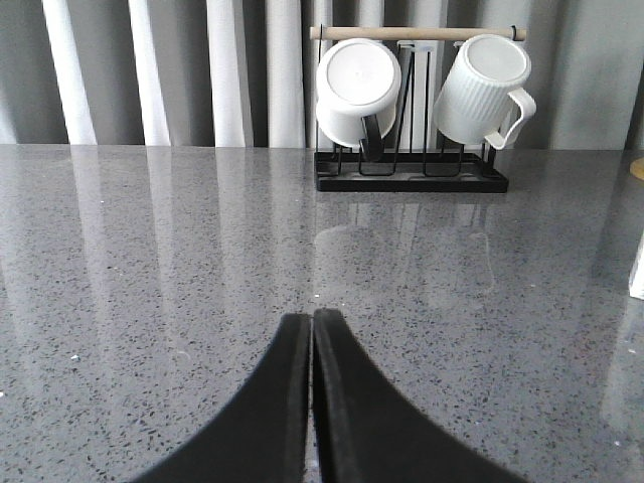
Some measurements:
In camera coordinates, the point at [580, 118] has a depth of 76.6 cm.
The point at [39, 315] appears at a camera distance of 33.2 cm.
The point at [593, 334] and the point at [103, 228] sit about 41.2 cm from each other.
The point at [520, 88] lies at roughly 51.4 cm from the camera.
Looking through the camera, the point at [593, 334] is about 31.9 cm away.
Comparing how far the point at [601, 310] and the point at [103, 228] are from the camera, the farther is the point at [103, 228].
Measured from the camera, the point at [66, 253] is 41.8 cm away.
